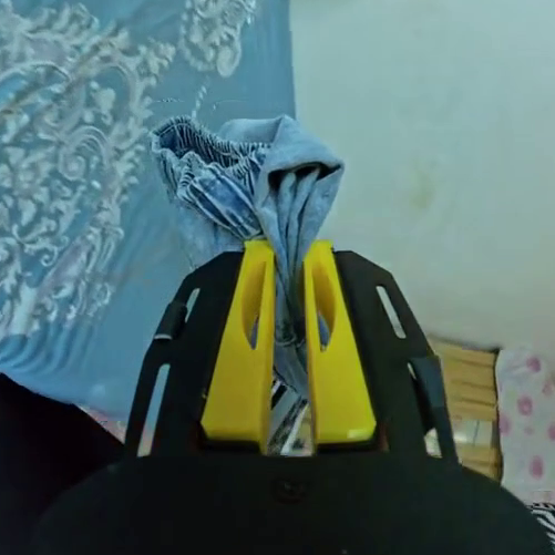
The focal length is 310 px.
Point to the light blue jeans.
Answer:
[258, 178]

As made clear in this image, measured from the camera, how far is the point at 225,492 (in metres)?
0.05

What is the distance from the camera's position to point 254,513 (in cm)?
4.6

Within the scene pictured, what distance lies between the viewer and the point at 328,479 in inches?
2.00

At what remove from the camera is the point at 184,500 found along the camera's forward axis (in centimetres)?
4.8

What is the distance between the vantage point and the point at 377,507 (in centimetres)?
4.6

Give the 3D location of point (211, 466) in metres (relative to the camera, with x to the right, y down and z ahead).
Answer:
(-0.013, 0.037, 0.053)

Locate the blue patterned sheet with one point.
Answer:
[9,44]

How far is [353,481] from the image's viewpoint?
0.05 m

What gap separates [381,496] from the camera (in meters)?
0.05

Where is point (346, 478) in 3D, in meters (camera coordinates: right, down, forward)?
(0.012, 0.038, 0.051)

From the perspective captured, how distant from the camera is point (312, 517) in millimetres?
46
